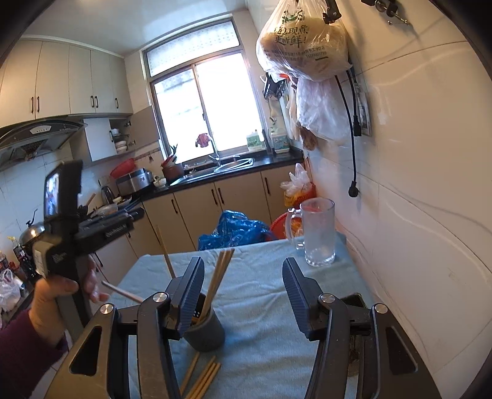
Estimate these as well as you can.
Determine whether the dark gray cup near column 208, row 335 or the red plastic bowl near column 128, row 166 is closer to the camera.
The dark gray cup
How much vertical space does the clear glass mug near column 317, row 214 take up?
0.147m
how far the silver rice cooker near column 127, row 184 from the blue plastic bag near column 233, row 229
1.192m
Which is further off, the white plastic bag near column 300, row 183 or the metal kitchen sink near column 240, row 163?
The metal kitchen sink
